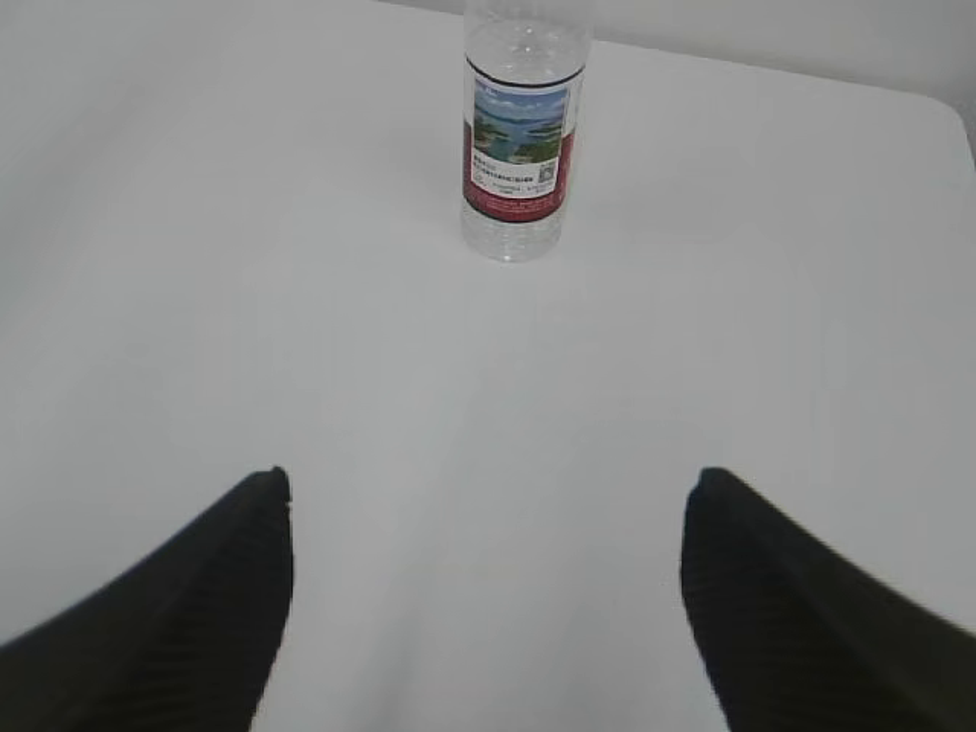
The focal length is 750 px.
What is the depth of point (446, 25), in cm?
61.5
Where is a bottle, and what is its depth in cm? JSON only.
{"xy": [526, 46], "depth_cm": 36.0}
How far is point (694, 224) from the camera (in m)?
0.49
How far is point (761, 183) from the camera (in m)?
0.52
